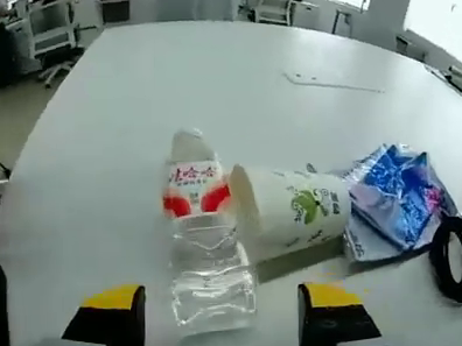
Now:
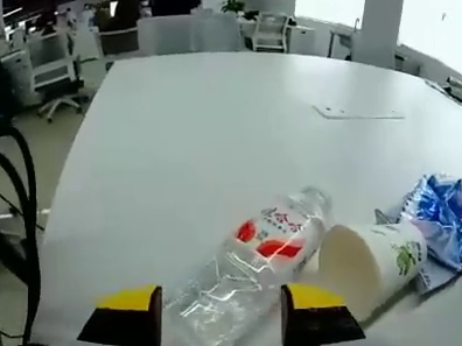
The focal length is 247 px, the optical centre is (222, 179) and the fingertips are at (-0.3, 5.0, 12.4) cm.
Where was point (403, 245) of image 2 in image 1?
[306, 189]
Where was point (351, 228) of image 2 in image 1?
[243, 166]
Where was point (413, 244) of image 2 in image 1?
[325, 192]
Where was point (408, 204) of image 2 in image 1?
[357, 169]
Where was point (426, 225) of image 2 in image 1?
[369, 190]
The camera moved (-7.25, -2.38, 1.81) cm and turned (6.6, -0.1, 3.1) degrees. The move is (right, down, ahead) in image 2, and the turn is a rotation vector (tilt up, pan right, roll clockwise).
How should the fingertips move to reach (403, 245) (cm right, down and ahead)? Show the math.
In image 1: (306, 189)
Lens distortion: too large to triangulate
Estimated depth ≈ 13.9 cm
Right of the camera ≈ 13.1 cm
Down from the camera ≈ 4.8 cm
Offset = (right, down, depth) - fingertips = (13.1, 4.8, 13.9) - (-0.3, 5.0, 12.4) = (13.4, -0.2, 1.5) cm
Would the fingertips close on that exact spot? no
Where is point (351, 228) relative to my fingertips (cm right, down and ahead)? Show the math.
In image 1: (243, 166)
Lens distortion: too large to triangulate
Estimated depth ≈ 14.8 cm
Right of the camera ≈ 8.8 cm
Down from the camera ≈ 3.3 cm
Offset = (right, down, depth) - fingertips = (8.8, 3.3, 14.8) - (-0.3, 5.0, 12.4) = (9.1, -1.7, 2.4) cm
Would the fingertips close on that exact spot? no
